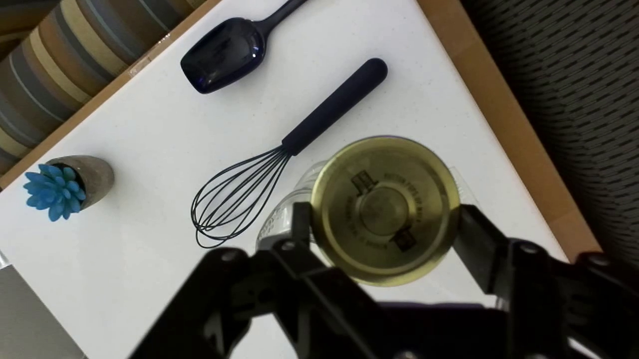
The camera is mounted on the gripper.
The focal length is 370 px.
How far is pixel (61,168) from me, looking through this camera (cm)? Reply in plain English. Approximately 37.8 cm.
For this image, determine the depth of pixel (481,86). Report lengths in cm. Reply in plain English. Around 37.5 cm.
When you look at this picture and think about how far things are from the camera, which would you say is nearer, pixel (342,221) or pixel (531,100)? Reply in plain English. Pixel (342,221), I think.
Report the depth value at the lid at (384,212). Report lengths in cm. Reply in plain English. Its depth is about 15.5 cm.
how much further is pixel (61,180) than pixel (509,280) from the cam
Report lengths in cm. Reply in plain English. Pixel (61,180) is 27.4 cm farther back.
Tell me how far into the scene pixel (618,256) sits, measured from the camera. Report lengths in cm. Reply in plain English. Depth: 43.2 cm.
